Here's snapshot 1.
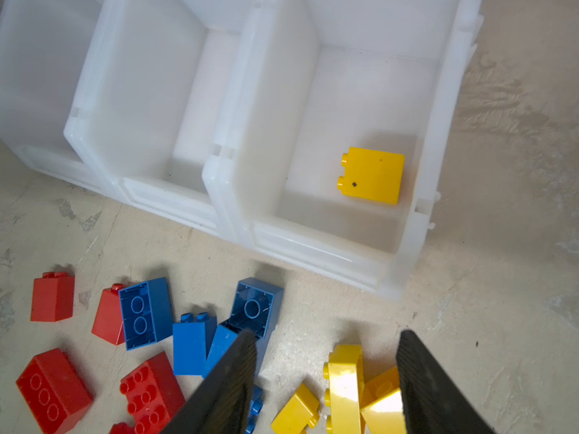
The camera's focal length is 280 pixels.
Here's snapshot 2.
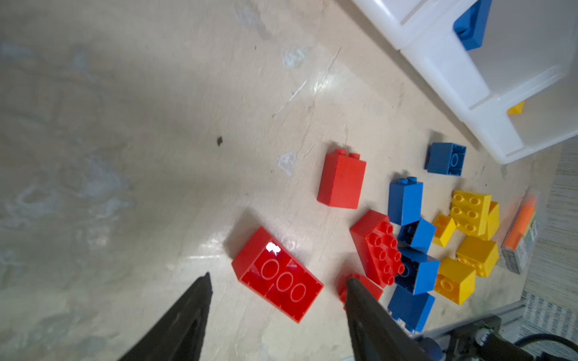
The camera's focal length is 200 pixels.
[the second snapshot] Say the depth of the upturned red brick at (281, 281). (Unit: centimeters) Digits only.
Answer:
14.1
